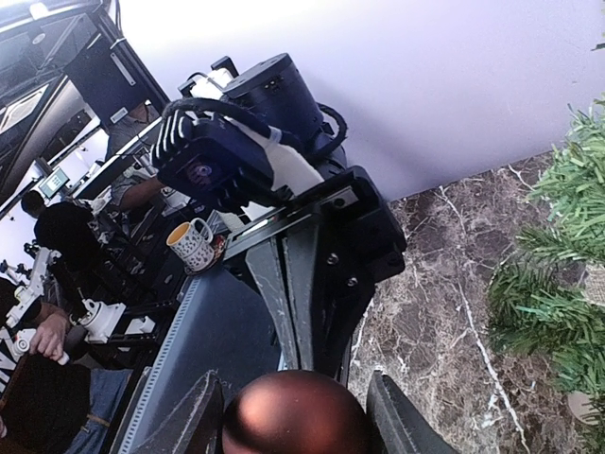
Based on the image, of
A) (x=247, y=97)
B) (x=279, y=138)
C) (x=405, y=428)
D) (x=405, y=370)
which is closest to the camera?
(x=405, y=428)

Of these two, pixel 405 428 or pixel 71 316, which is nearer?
pixel 405 428

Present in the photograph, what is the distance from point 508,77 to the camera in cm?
50.0

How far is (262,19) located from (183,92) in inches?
9.30

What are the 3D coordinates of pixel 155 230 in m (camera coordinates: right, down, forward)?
(-1.657, 0.031, 3.644)

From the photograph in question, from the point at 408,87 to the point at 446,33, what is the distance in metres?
0.134

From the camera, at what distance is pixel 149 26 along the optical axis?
0.552 m

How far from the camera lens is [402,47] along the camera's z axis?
51.4cm

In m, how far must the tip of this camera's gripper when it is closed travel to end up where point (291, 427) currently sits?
0.020

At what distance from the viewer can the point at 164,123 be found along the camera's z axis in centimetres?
13.2

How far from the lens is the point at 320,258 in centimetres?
15.1

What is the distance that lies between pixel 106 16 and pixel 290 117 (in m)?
0.655

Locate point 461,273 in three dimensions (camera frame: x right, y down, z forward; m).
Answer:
(0.268, 0.073, 0.467)

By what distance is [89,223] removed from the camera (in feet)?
8.142

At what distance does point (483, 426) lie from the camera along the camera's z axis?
0.288m

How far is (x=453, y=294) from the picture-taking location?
449mm

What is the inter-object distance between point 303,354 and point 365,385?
1.132 ft

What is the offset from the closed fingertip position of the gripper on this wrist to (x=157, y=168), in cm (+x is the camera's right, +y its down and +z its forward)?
(-5.8, -7.7, 3.3)

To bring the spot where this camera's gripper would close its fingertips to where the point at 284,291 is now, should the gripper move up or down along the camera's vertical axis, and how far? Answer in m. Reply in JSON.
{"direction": "up", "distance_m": 0.021}

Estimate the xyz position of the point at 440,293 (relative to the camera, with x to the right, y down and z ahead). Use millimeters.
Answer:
(227, 102, 463)

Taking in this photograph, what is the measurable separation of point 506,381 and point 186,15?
80.9 cm

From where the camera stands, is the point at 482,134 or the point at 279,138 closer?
the point at 279,138

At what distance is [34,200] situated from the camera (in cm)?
214.8

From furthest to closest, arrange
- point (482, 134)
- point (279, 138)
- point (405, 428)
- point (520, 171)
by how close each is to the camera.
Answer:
point (482, 134)
point (520, 171)
point (279, 138)
point (405, 428)

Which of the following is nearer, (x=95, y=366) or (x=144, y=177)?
(x=95, y=366)

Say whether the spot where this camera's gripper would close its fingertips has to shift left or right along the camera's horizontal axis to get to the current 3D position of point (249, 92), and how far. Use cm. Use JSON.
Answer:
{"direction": "left", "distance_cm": 3.0}
